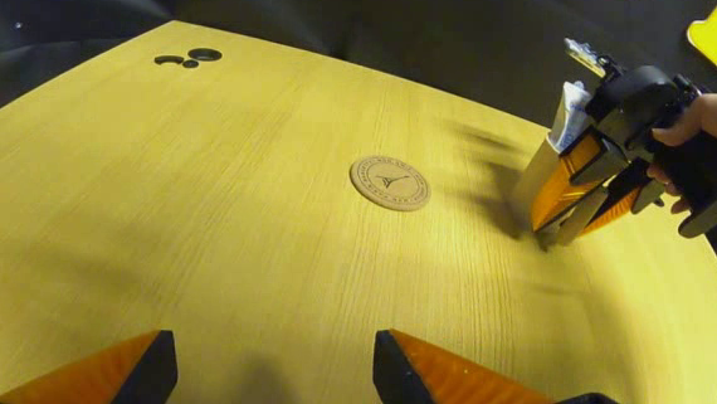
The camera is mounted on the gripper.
(1) Out of the coaster seen at <390, 183> and the yellow wooden table seen at <181, 241>, which one is the farther away?
Solution: the coaster
(2) depth of point <209, 359>
Don't use digits.
Solution: twenty-two centimetres
(3) Next, the distance between the coaster seen at <390, 183> and the cup seen at <541, 162>. Don't use digits.
Solution: seventeen centimetres
